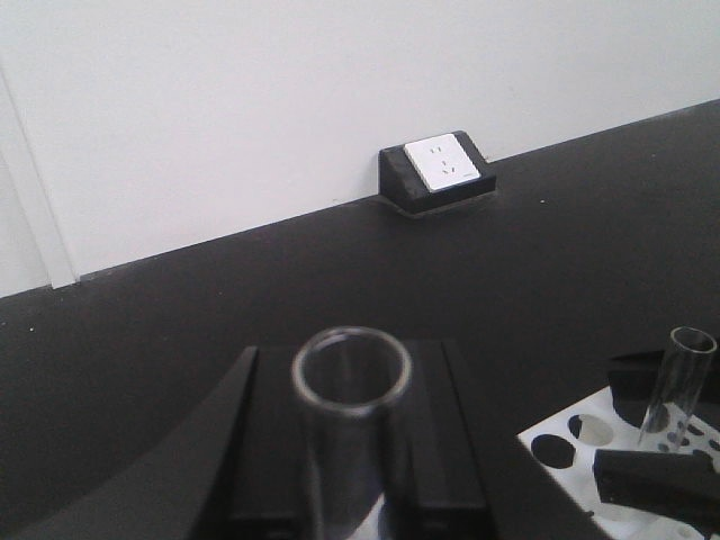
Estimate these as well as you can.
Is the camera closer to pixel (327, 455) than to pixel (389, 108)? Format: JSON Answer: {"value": true}
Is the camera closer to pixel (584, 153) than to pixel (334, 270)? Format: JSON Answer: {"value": false}
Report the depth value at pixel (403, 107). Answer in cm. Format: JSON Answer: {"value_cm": 78.0}
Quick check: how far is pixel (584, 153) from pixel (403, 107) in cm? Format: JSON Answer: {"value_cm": 33.5}
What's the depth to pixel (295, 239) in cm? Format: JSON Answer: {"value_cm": 71.3}
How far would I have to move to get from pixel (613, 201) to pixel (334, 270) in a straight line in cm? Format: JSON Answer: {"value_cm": 40.1}
